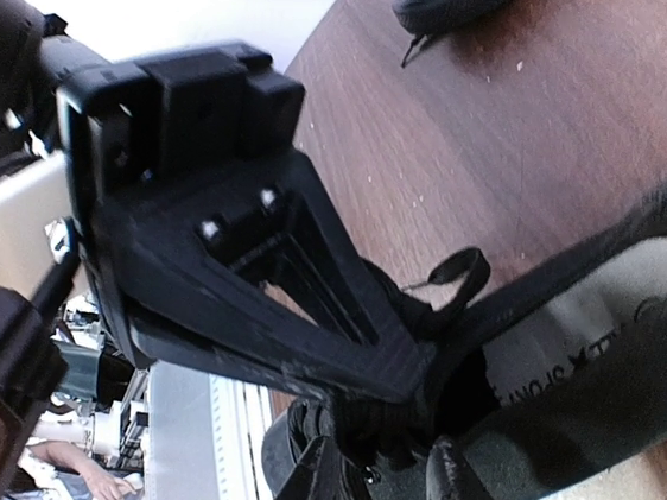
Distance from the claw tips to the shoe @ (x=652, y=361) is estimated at 7 centimeters.
